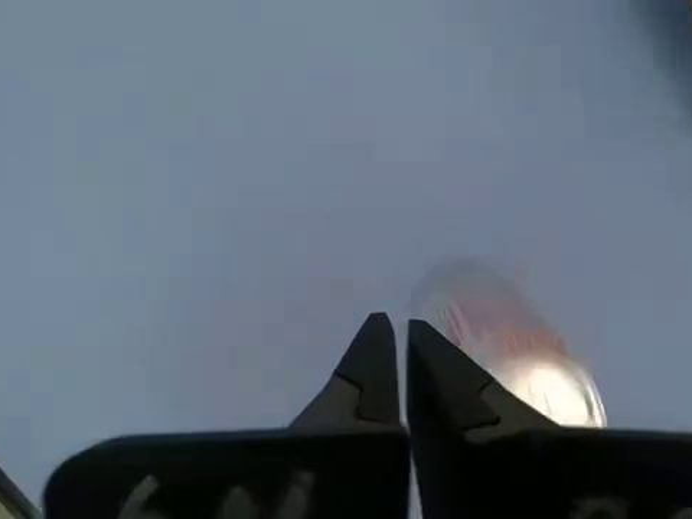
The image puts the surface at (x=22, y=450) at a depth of 31.6 centimetres.
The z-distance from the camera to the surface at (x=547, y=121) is 25.2 centimetres.
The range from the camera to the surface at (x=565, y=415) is 16.5 centimetres.
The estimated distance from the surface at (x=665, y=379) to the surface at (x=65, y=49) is 40.0 centimetres.
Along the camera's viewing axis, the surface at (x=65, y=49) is 26.8 centimetres out.
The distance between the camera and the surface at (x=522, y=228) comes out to 26.3 centimetres.
